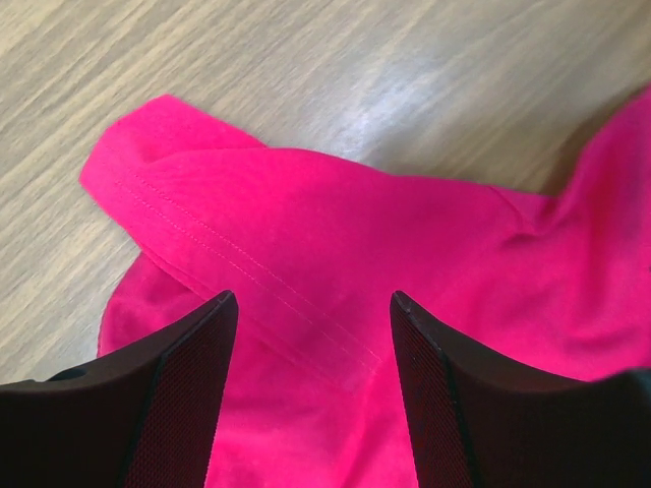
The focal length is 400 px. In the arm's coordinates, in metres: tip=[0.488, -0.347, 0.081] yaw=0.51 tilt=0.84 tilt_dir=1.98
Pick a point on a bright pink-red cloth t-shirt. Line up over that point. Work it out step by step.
Bright pink-red cloth t-shirt: pixel (312, 236)
Where the gripper would land: (305, 283)
Error right in the picture ≈ 0.004 m
Error up in the picture ≈ 0.023 m
Picture right, in the arm's axes = (cos(yaw), sin(yaw)) = (cos(0.51), sin(0.51)) = (0.873, 0.488)
Picture up, in the arm's axes = (-sin(yaw), cos(yaw)) = (-0.488, 0.873)
Move = error right × picture right + error up × picture up = 0.004 × (0.873, 0.488) + 0.023 × (-0.488, 0.873) = (-0.008, 0.022) m
New position = tip + move = (0.488, -0.347) + (-0.008, 0.022) = (0.480, -0.325) m
Distance to move = √((-0.008)² + 0.022²) = 0.023 m
Already lined up (within 0.02 m)? 0.023 ≥ 0.02, so no
